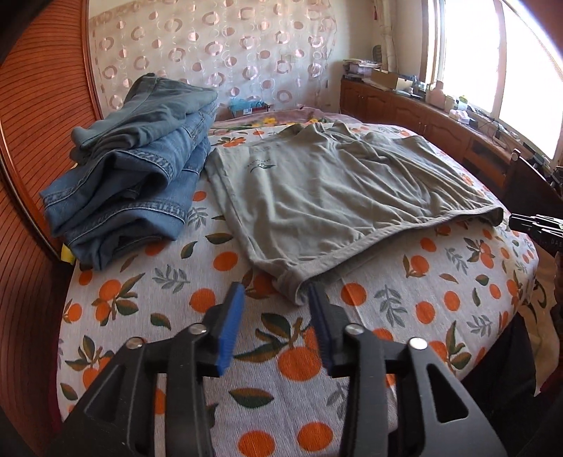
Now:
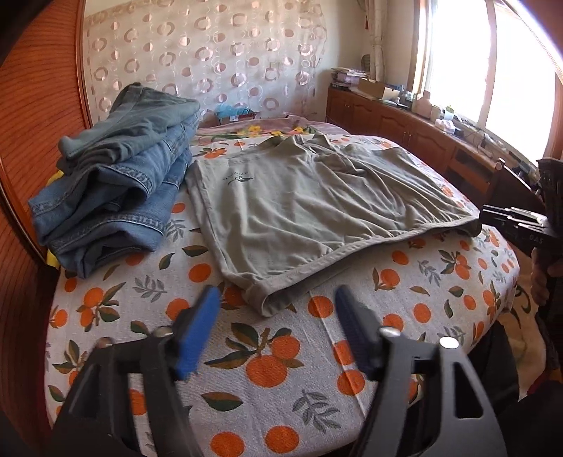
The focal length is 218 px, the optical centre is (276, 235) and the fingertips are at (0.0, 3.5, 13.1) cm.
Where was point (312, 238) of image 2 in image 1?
[343, 224]
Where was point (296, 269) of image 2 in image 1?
[329, 254]
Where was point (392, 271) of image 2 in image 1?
[421, 258]
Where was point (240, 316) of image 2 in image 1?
[271, 306]
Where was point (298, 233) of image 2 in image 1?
[328, 219]
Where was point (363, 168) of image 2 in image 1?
[385, 156]
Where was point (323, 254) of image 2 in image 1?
[355, 239]
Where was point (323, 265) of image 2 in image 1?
[357, 250]
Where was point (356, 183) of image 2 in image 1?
[380, 170]
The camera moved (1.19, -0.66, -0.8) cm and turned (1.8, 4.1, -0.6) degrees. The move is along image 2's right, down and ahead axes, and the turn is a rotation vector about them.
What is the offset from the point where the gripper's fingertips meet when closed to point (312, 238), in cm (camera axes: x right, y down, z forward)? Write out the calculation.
Match in image 1: (343, 224)
Lens distortion: too large to triangulate
Estimated depth ≈ 20.8 cm
Right of the camera = (x − centre x) × depth ÷ focal length = (312 − 276) × 20.8 ÷ 218 = 3.4 cm
Down from the camera = (y − centre y) × depth ÷ focal length = (238 − 235) × 20.8 ÷ 218 = 0.3 cm
Offset = (right, down, depth) − fingertips = (3.4, 0.3, 20.8) − (0.0, 3.5, 13.1) = (3.4, -3.2, 7.7) cm
Between the fingers? no
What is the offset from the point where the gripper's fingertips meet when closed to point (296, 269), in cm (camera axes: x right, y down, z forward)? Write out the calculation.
Match in image 1: (329, 254)
Lens distortion: small
Corrected for the turn = (329, 254) rotated by (-1.8, -4.1, 0.6) degrees = (313, 261)
Parallax in x = 313 − 296 = 17 px
Pixels from centre = 313 − 276 = 37 px
Depth = (focal length × move right − pixels from centre × move ahead) ÷ parallax = (218 × 1.19 − 37 × (-0.8)) ÷ 17 = (259.42 − (-29.6)) ÷ 17 = 289.02 ÷ 17 = 17.0 cm
Right of the camera = (x − centre x) × depth ÷ focal length = (296 − 276) × 17.0 ÷ 218 = 1.6 cm
Down from the camera = (y − centre y) × depth ÷ focal length = (269 − 235) × 17.0 ÷ 218 = 2.7 cm
Offset = (right, down, depth) − fingertips = (1.6, 2.7, 17.0) − (0.0, 3.5, 13.1) = (1.6, -0.8, 3.9) cm
Between the fingers? no
